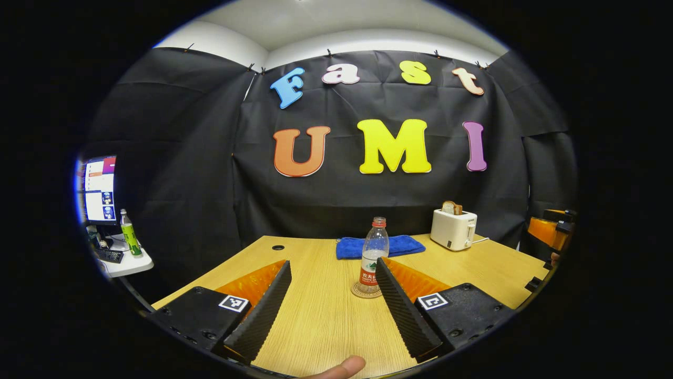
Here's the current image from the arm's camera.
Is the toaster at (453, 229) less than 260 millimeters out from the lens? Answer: Nope
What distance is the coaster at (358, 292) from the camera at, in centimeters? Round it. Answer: Roughly 33 centimeters
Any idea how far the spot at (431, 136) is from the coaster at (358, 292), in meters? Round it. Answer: Roughly 0.78 meters
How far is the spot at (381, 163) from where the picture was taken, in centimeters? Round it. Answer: Roughly 71 centimeters
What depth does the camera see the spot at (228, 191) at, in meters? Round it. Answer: Roughly 0.76 meters
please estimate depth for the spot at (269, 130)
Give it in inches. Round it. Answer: Roughly 32 inches
